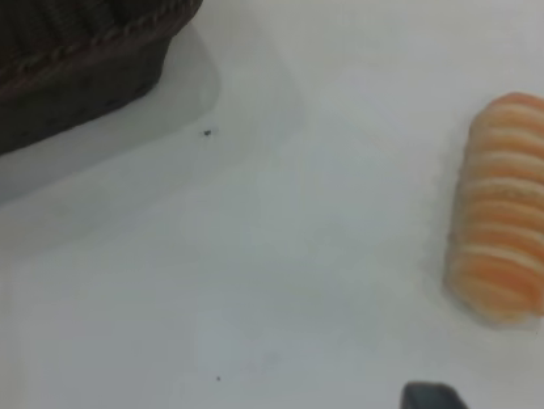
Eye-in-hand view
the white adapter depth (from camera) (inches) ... Not in frame.
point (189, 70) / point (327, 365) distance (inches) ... 9.1
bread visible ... Yes.
